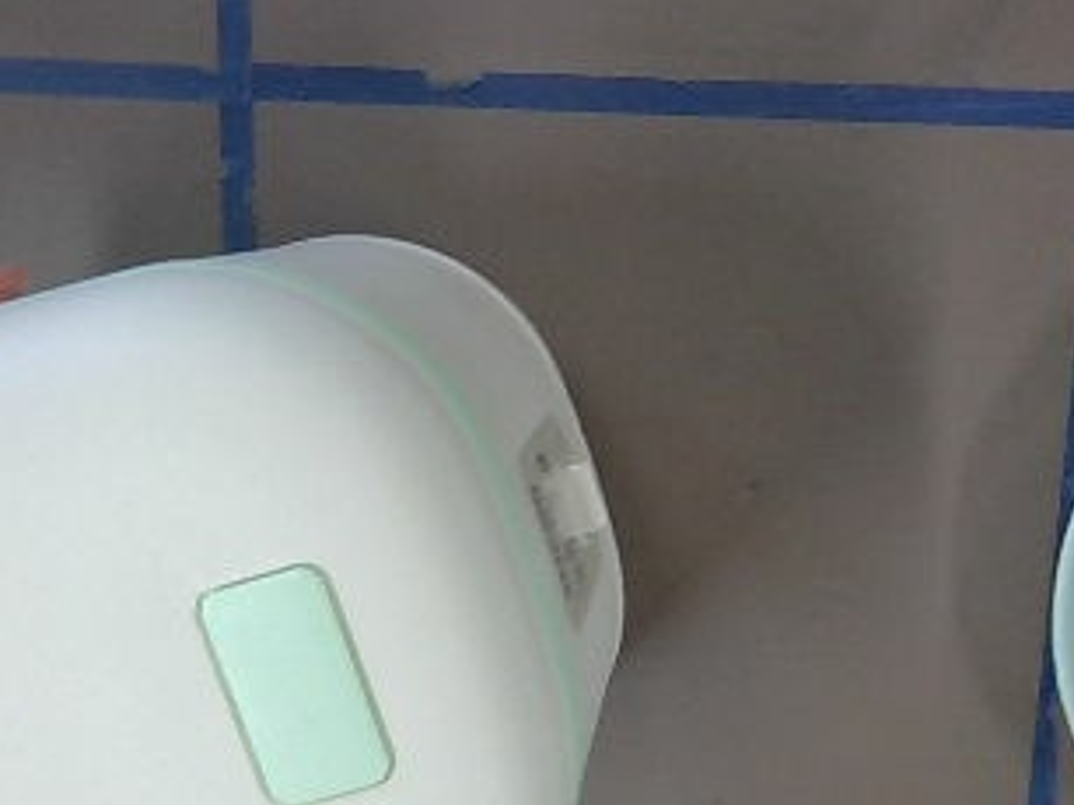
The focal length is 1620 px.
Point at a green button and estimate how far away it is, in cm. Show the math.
Position in the image: (281, 649)
Opposite edges: (257, 578), (334, 796)
Span in the image = sqrt((334 - 257)**2 + (796 - 578)**2) = 231 px
Physical span ~ 4.4 cm
Distance from the camera = focal length * physical span / span in the image = 1620 * 4.4 / 231 = 30.9 cm
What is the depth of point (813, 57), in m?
0.441
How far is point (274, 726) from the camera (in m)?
0.302
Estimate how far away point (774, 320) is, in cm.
46.0
